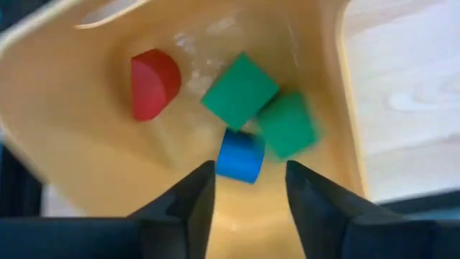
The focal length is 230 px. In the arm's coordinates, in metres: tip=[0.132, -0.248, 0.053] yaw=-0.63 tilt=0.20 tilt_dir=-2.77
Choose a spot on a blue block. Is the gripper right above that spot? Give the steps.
Blue block: pixel (241, 156)
Spot straight below the gripper: (255, 128)
Error right in the image ≈ -0.008 m
Error up in the image ≈ -0.016 m
Image right, in the arm's axes = (cos(yaw), sin(yaw)) = (cos(-0.63), sin(-0.63)) = (0.808, -0.589)
Image up, in the arm's axes = (-sin(yaw), cos(yaw)) = (0.589, 0.808)
Move = error right * image right + error up * image up = -0.008 * (0.808, -0.589) + (-0.016) * (0.589, 0.808) = (-0.016, -0.008) m
Target = tip + move = (0.132, -0.248) + (-0.016, -0.008) = (0.116, -0.256) m
Distance to move = sqrt((-0.016)^2 + (-0.008)^2) = 0.018 m
Lined up (within 0.02 m)? 0.018 < 0.02, so yes
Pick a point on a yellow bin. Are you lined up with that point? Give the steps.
Yellow bin: pixel (87, 173)
Spot straight below the gripper: (255, 128)
Error right in the image ≈ -0.089 m
Error up in the image ≈ -0.010 m
Image right, in the arm's axes = (cos(yaw), sin(yaw)) = (cos(-0.63), sin(-0.63)) = (0.808, -0.589)
Image up, in the arm's axes = (-sin(yaw), cos(yaw)) = (0.589, 0.808)
Move = error right * image right + error up * image up = -0.089 * (0.808, -0.589) + (-0.010) * (0.589, 0.808) = (-0.078, 0.044) m
Target = tip + move = (0.132, -0.248) + (-0.078, 0.044) = (0.054, -0.204) m
Distance to move = sqrt((-0.078)^2 + 0.044^2) = 0.090 m
Lined up (within 0.02 m)? 0.090 >= 0.02, so no
